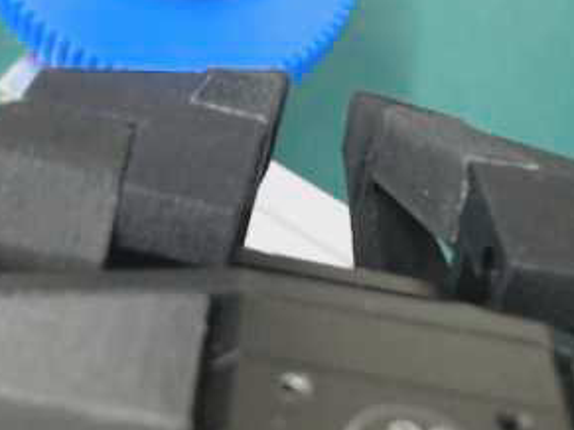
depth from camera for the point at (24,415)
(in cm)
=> 9 centimetres
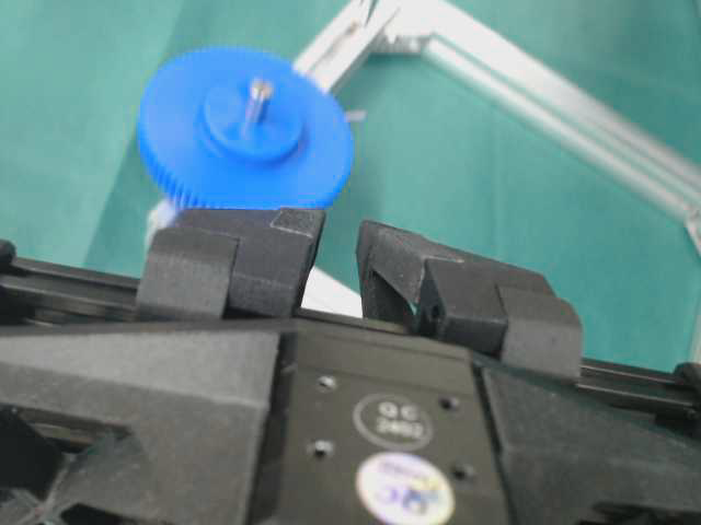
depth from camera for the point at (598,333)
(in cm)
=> 43 centimetres
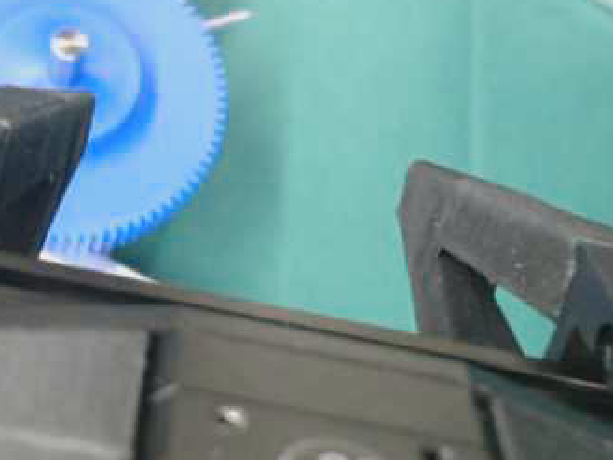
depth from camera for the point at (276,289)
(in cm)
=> 45 centimetres
